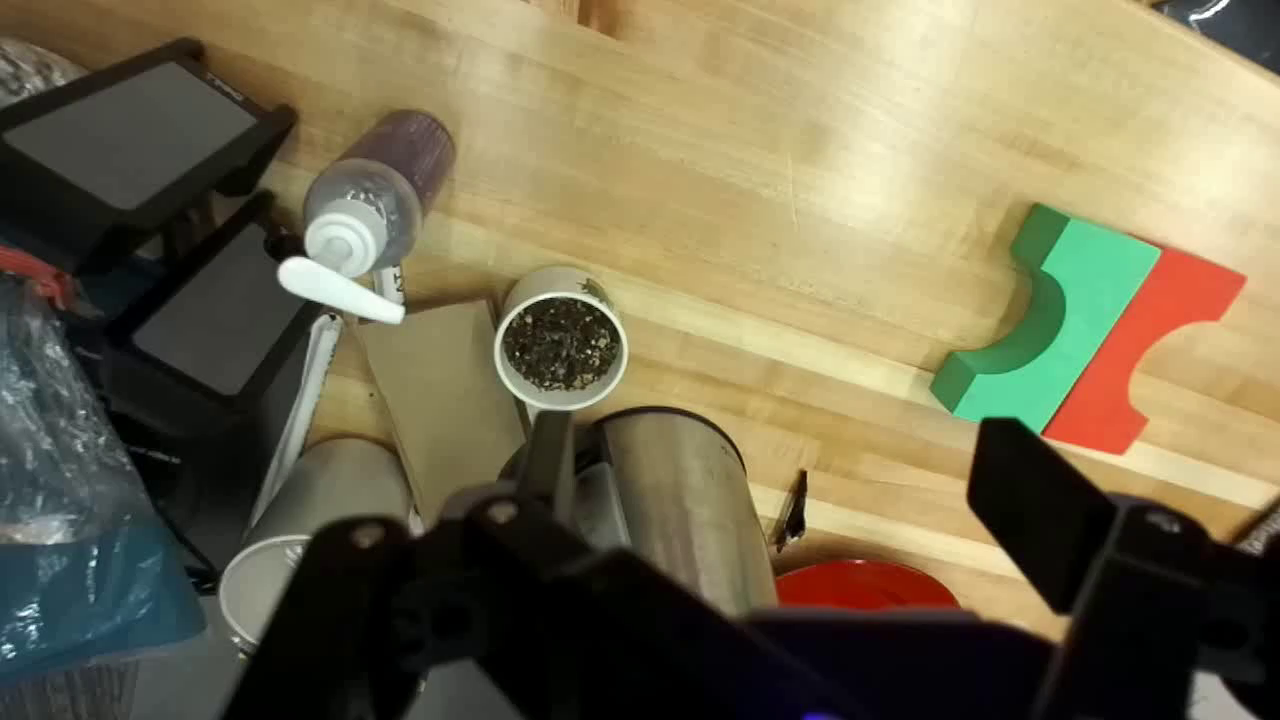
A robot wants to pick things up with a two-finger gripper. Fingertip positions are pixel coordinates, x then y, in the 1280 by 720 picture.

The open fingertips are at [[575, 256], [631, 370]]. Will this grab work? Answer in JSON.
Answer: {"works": true}

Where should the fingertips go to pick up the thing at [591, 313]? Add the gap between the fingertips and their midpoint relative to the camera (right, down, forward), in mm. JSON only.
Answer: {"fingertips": [[490, 320], [629, 317]], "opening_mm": 90, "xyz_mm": [-52, -27, 480]}

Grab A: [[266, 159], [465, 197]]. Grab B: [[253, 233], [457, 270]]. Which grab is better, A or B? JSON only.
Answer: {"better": "B", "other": "slips"}

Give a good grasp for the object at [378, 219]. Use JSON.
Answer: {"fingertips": [[292, 190], [442, 298]]}

